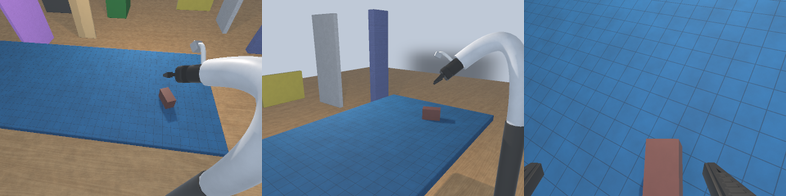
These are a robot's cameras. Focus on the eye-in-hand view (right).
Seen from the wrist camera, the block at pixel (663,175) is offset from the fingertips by 3.6 centimetres right.
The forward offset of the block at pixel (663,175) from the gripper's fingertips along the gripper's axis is 7.7 centimetres.
